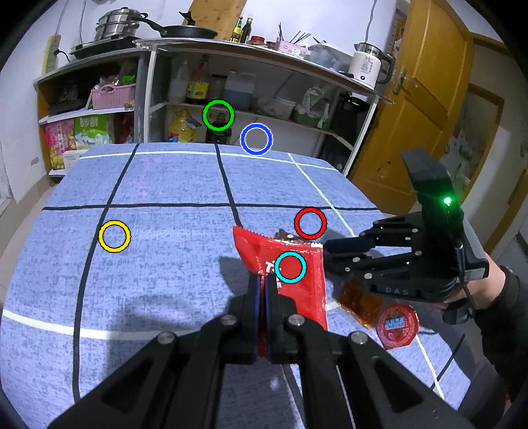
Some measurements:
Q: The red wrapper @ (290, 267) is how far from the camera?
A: roughly 0.143 m
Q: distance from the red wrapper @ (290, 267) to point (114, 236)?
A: roughly 0.176 m
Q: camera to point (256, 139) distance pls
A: roughly 1.259 m
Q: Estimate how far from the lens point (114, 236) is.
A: roughly 0.170 m
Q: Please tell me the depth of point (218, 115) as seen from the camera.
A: roughly 1.031 m
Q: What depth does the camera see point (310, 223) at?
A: roughly 0.274 m
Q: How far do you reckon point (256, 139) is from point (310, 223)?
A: roughly 1.145 m
